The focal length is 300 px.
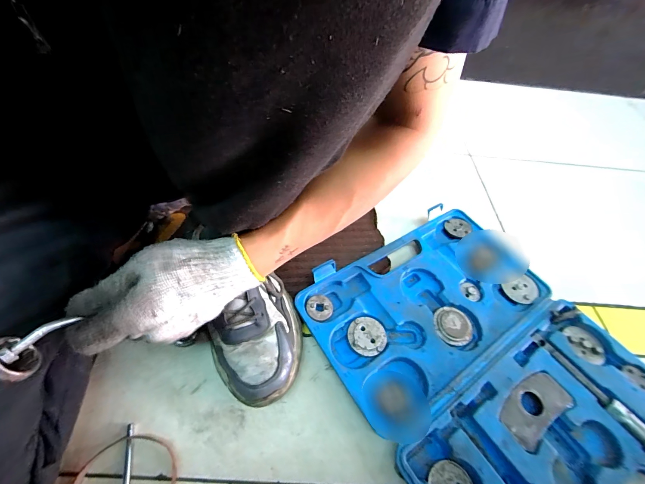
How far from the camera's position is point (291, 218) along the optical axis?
0.864 ft

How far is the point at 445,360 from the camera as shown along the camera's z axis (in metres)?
0.374

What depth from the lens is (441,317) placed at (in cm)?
40.9

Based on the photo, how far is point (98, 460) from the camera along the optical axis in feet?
0.981

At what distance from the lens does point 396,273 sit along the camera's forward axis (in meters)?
0.445

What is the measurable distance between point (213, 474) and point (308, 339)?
16.7cm

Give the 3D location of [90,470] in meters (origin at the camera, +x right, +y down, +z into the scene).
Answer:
(-0.228, 0.223, 0.293)

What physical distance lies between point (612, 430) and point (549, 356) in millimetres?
90

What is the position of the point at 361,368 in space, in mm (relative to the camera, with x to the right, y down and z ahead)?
(47, 152, 359)

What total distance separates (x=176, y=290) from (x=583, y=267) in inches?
57.26

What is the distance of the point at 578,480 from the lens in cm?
31.5

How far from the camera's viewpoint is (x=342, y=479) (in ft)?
1.005

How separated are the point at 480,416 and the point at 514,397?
0.057 meters

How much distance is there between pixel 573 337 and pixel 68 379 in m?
0.596

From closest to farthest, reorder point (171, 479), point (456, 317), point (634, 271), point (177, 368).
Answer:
point (171, 479) < point (177, 368) < point (456, 317) < point (634, 271)

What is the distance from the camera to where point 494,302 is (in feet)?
1.426

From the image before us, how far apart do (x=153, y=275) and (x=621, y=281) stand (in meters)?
1.264

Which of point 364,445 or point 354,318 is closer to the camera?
point 364,445

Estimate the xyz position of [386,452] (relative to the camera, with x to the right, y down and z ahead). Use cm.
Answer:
(6.9, 22.9, 32.6)

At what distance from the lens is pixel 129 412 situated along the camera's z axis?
326 mm

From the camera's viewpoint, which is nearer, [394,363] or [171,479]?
[171,479]

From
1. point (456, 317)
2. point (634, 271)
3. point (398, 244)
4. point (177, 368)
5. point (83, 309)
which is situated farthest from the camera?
point (634, 271)
